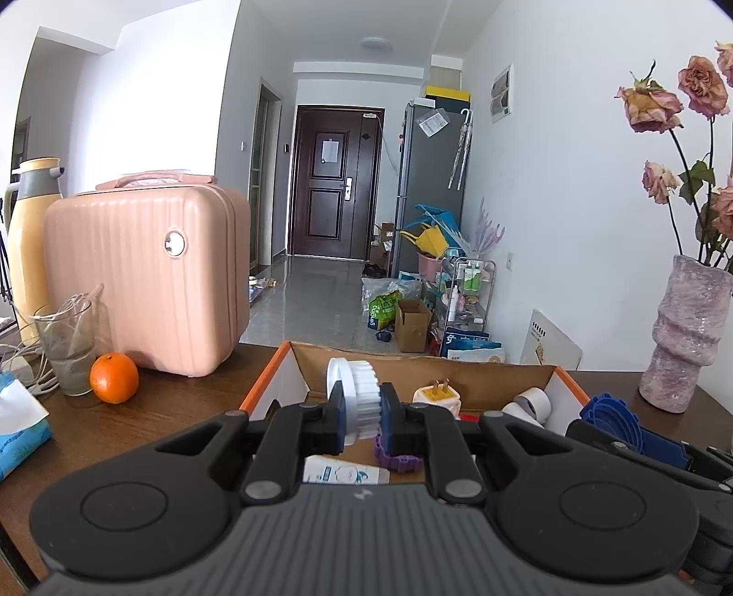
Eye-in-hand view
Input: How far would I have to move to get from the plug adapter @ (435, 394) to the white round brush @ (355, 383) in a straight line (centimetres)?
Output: 22.3
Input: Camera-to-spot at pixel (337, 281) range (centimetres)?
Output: 380.3
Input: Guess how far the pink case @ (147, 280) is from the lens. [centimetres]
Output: 34.3
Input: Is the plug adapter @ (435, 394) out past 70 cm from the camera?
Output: No.
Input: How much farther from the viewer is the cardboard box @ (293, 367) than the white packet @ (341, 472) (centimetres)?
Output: 13.9
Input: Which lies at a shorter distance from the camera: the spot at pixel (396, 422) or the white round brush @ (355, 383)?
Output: spot at pixel (396, 422)
